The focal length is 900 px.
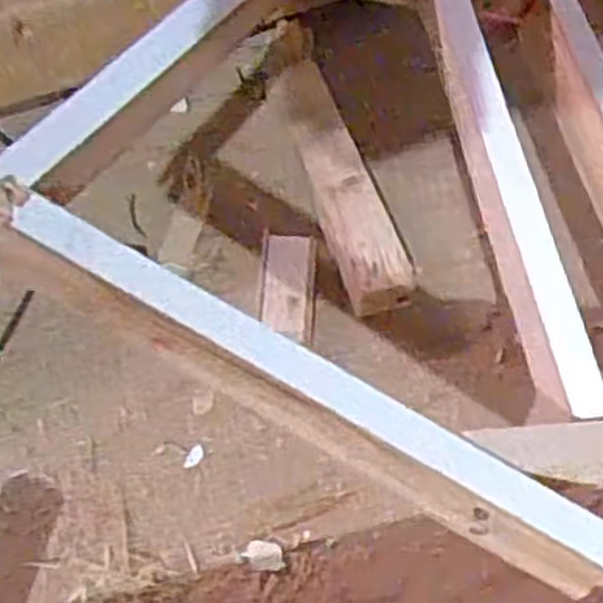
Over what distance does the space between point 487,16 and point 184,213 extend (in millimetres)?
124

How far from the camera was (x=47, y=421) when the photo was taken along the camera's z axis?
0.284 meters

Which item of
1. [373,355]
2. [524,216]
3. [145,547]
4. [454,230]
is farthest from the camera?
[454,230]

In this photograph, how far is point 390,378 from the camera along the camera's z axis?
288mm

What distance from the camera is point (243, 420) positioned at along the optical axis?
0.283 metres

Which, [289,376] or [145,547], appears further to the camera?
[145,547]

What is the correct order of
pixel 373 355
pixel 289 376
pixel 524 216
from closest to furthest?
pixel 289 376
pixel 524 216
pixel 373 355

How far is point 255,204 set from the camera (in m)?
0.324

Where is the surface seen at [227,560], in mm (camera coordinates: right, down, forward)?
(-21, 74, 262)

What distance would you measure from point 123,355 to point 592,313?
15.9 centimetres

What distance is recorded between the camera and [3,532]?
0.266 meters

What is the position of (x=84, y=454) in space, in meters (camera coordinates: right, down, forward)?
(-0.065, 0.046, 0.278)

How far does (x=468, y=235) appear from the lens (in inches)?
12.67

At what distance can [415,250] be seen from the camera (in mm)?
317

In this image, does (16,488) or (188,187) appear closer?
(16,488)

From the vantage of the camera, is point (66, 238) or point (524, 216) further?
point (524, 216)

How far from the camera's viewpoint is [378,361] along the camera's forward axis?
29.2 cm

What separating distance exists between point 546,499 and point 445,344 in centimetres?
13.1

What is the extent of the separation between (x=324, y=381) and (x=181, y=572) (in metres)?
0.117

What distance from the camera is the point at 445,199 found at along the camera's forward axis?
1.080ft

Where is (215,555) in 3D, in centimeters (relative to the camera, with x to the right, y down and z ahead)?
(-2.5, 7.3, 26.3)

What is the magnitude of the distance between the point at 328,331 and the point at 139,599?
0.324 feet

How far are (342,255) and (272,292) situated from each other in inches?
1.04
